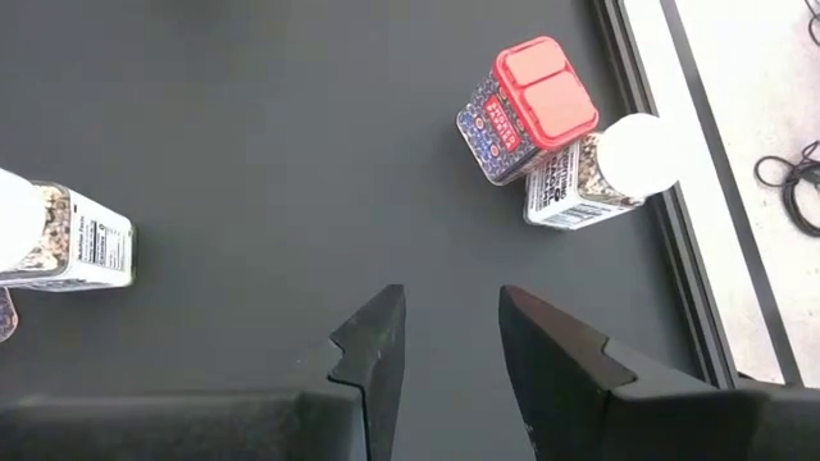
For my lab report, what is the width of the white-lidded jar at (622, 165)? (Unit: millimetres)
About 52 millimetres

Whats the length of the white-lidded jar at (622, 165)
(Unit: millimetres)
About 107 millimetres

